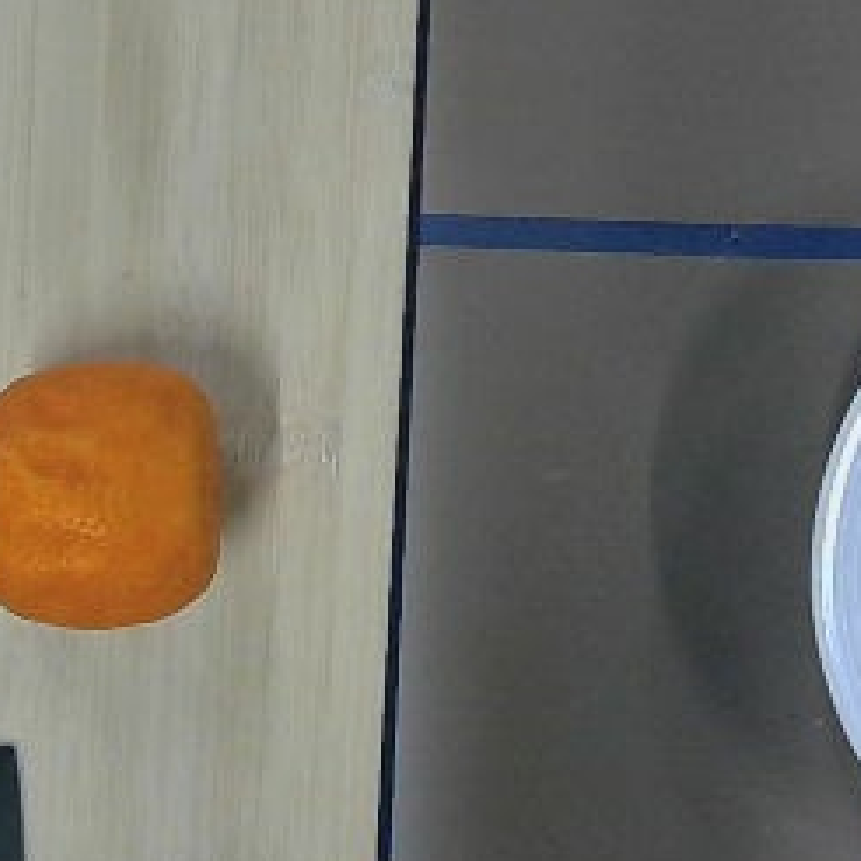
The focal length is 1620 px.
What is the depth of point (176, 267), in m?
0.491
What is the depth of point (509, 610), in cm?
50.3
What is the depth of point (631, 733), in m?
0.505
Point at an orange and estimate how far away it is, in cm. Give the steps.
Position in the image: (92, 463)
Opposite edges: (94, 365), (94, 628)
Span in pixels = 628 - 365 = 263 px
Real span ≈ 7.2 cm
Distance = focal length * real span / span in pixels = 1620 * 7.2 / 263 = 44.3 cm
